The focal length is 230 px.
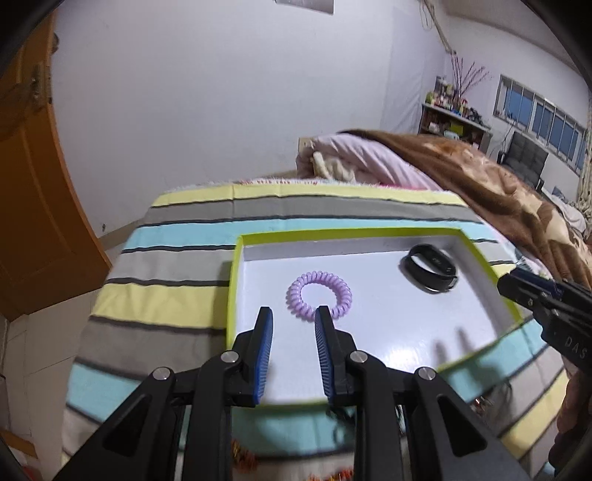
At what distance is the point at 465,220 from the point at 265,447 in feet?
1.389

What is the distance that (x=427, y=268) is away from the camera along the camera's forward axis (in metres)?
0.230

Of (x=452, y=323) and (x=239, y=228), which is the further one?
(x=239, y=228)

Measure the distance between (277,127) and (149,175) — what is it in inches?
29.59

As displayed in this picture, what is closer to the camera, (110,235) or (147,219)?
(147,219)

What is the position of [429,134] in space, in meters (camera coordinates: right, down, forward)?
(1.393, -1.216, 1.759)

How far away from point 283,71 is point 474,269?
4.165 ft

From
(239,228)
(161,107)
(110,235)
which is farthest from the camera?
(110,235)

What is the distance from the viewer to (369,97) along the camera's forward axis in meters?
1.317

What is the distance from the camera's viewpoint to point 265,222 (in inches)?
11.09

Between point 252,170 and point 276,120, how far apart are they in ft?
1.067

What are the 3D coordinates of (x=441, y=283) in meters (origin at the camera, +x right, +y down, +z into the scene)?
(0.155, 0.030, 0.199)

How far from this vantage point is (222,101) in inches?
35.60

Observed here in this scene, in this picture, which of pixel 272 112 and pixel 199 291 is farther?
pixel 272 112

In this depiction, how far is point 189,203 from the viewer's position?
31.1cm

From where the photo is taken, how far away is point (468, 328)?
17.1cm

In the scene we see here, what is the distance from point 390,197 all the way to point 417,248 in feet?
0.482

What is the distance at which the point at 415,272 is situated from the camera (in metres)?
0.215

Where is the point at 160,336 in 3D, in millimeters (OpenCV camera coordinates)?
(-111, 70, 161)

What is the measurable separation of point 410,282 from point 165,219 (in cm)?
31.8

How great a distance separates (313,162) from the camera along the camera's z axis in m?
0.644

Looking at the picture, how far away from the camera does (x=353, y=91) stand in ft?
4.023

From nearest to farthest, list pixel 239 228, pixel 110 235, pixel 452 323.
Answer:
pixel 452 323 < pixel 239 228 < pixel 110 235
